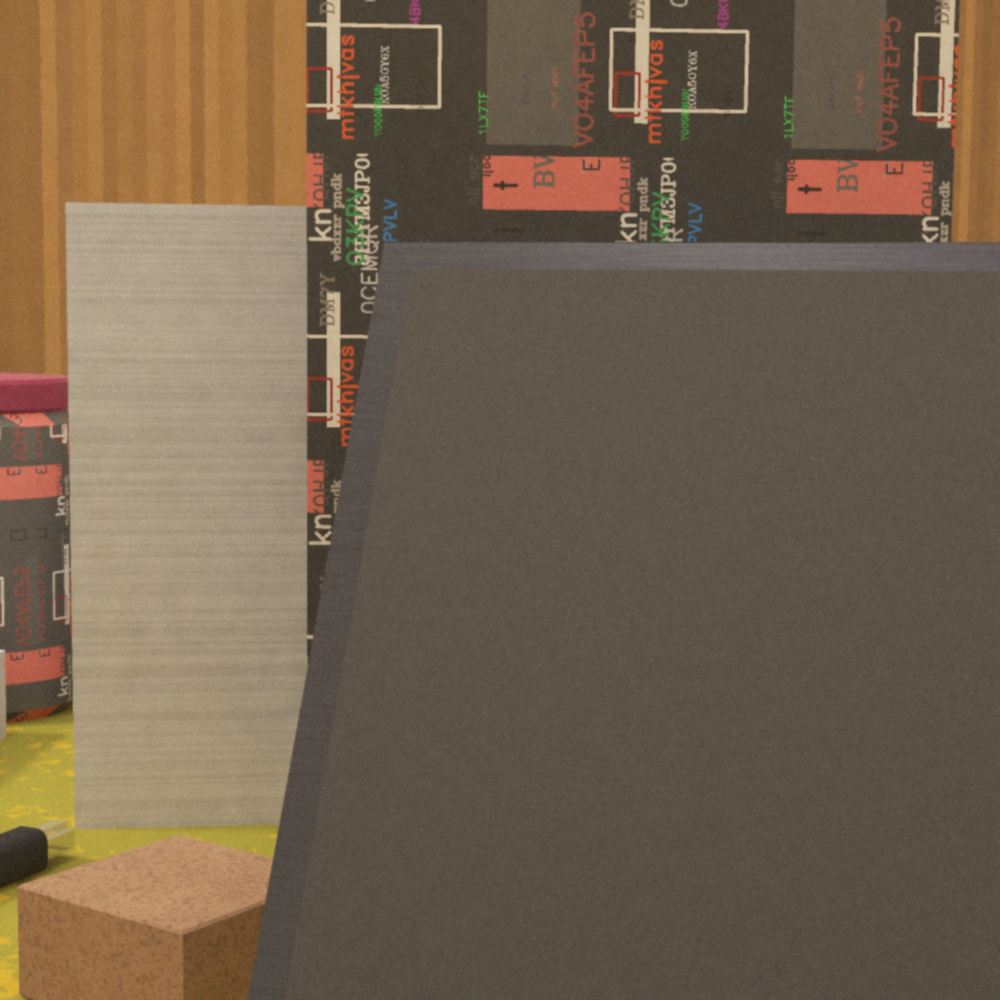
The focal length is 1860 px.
The range from the camera to the box at 145,925 is 47.1 cm.
The range from the camera to the surface at 933,156 is 57.9 cm.
The range from the camera to the plug at 32,849 is 60.3 cm.
The range from the camera to the surface at 954,50 is 57.6 cm.
The range from the camera to the surface at 714,135 is 57.5 cm.
The range from the camera to the surface at 747,664 is 42.1 cm.
Looking through the camera, the surface at 562,892 is about 41.0 cm away.
